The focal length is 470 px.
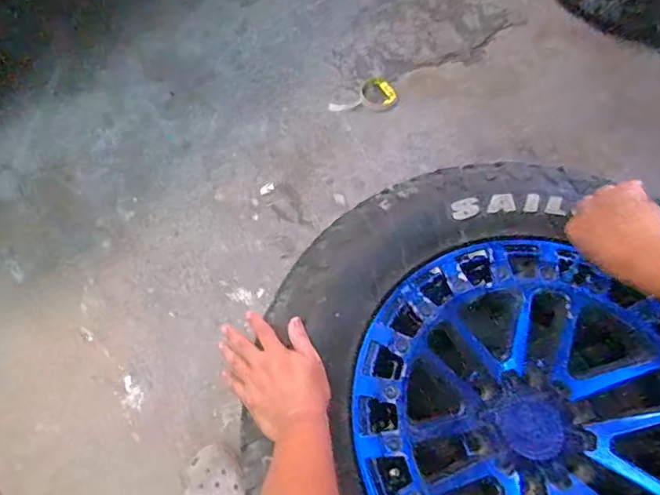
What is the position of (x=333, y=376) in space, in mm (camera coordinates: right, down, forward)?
(1, 163, 604)

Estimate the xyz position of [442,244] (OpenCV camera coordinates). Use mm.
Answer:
(151, -6, 668)

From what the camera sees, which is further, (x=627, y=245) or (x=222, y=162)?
(x=222, y=162)

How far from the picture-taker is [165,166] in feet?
3.33

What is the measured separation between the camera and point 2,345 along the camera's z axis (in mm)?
854

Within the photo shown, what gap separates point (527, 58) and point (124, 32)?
104.6 cm

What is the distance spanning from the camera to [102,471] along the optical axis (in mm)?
777

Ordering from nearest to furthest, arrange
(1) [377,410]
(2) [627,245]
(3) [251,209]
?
(2) [627,245]
(1) [377,410]
(3) [251,209]

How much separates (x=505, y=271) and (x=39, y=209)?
930mm

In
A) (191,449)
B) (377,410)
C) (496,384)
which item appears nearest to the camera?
(377,410)

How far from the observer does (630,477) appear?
612mm

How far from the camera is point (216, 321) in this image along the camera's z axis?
35.40 inches

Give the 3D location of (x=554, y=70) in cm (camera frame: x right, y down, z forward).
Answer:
(51.0, -41.1, 112.8)

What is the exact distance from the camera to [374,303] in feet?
2.08

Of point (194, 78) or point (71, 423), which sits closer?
point (71, 423)

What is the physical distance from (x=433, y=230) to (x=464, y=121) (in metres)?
0.53

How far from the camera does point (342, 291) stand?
0.63 m

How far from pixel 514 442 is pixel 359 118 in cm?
72.1

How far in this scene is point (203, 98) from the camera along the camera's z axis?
1.10 m

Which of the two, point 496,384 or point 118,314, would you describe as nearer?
point 496,384

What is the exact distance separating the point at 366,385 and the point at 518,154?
2.238 ft

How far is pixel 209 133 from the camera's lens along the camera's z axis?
1.05m

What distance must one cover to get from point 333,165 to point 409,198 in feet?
1.25
